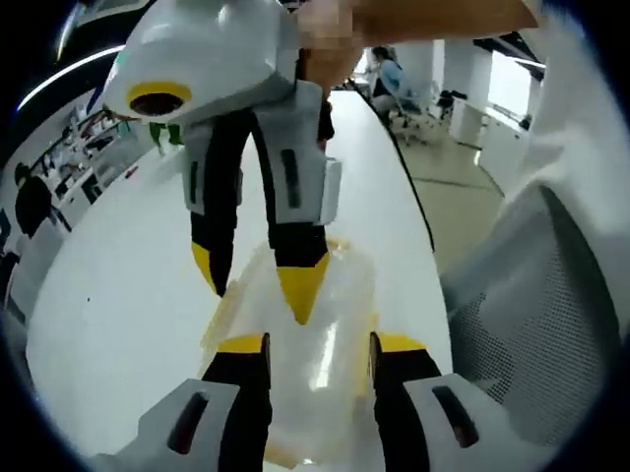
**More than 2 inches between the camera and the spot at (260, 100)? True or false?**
true

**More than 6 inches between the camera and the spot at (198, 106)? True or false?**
false

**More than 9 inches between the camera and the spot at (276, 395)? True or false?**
false

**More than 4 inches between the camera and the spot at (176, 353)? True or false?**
true

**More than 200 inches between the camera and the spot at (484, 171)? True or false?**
false

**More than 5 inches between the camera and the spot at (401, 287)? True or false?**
true

